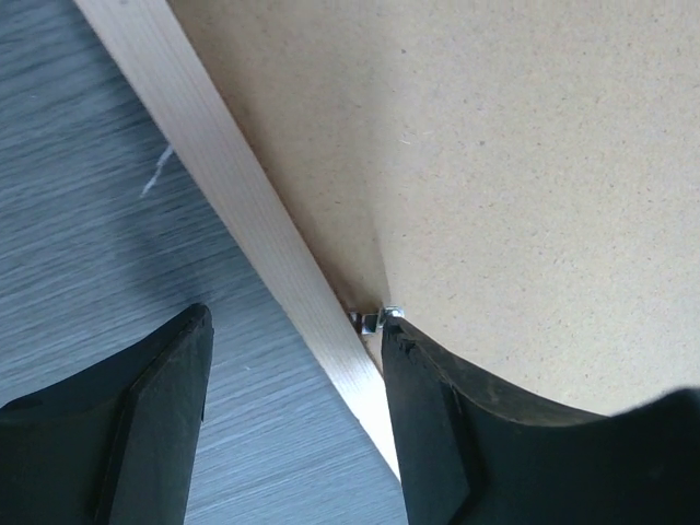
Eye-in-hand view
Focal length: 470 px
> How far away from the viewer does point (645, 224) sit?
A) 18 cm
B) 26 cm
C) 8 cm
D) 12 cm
A) 18 cm
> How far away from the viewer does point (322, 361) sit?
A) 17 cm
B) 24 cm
A) 17 cm
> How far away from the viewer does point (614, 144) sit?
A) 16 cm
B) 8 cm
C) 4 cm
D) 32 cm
A) 16 cm
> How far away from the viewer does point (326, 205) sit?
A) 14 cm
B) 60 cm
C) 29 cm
A) 14 cm
